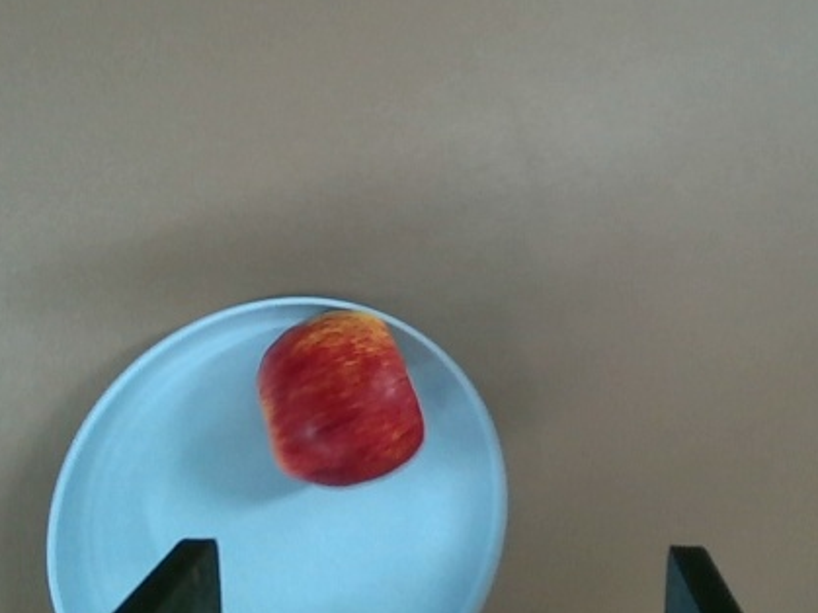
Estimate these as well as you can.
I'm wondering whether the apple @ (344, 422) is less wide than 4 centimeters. no
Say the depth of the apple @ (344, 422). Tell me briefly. The apple @ (344, 422) sits 0.295 meters from the camera.
